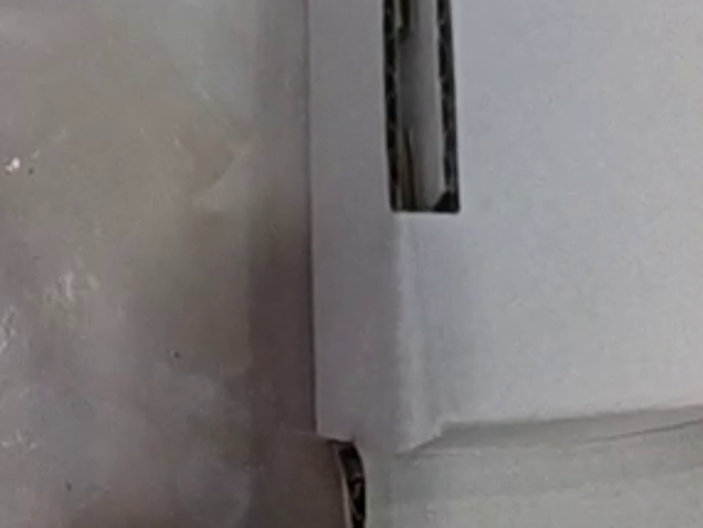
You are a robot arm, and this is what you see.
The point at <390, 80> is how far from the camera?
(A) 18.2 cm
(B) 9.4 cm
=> (B)
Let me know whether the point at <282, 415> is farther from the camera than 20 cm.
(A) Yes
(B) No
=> (B)
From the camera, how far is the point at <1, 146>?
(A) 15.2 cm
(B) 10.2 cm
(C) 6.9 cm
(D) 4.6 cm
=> (B)
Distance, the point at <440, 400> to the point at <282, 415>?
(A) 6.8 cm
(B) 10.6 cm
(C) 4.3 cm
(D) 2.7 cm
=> (D)
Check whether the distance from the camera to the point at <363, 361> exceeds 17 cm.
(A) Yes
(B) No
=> (B)
